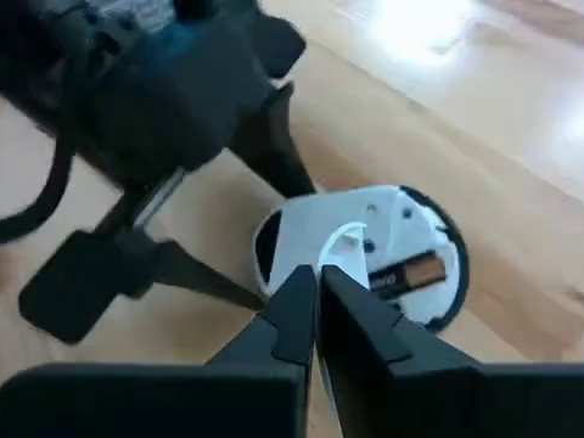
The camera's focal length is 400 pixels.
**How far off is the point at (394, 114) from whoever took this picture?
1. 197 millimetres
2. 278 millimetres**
2

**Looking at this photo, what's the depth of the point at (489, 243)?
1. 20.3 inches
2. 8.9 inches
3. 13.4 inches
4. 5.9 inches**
2

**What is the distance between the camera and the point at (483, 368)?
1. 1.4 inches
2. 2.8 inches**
1

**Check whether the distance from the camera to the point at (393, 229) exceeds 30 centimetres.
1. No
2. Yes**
1

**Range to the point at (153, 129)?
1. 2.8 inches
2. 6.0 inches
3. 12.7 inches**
2

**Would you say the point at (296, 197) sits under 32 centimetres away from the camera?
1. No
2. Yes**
2

